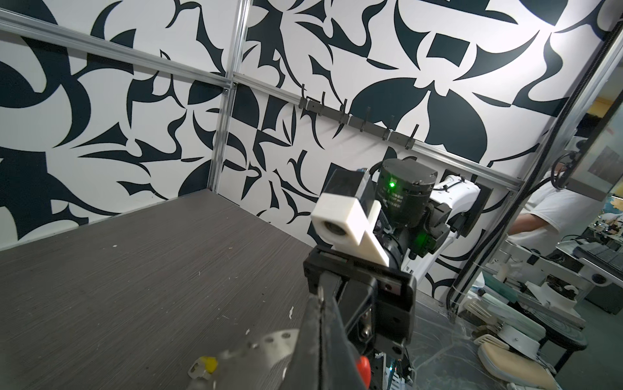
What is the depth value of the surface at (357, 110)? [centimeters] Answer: 71.4 centimeters.
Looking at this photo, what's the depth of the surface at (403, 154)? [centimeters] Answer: 69.4 centimeters.
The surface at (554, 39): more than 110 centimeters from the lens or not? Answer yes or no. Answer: No.
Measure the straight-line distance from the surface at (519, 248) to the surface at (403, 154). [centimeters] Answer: 41.0 centimeters.
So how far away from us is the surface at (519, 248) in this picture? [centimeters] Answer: 61.1 centimeters.
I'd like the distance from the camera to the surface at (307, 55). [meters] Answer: 0.736 meters.
